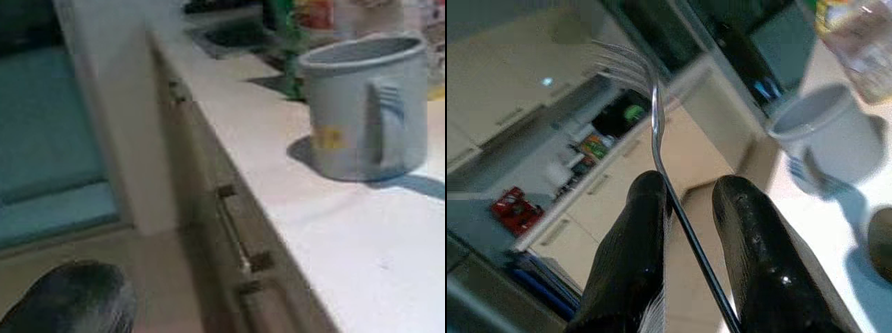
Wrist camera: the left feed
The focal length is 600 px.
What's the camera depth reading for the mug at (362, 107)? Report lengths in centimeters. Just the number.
37.0
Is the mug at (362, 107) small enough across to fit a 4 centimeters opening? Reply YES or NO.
NO
